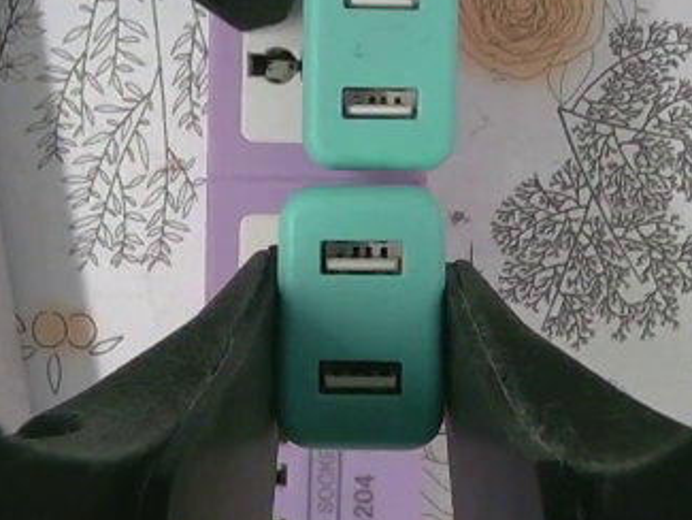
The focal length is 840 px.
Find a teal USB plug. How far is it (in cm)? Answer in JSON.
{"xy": [363, 246], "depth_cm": 12.9}
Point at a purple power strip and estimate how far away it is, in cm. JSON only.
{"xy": [350, 506], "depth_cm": 18.6}
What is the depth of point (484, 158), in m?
0.21
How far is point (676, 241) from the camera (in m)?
0.22
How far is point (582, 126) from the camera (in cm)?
21.5
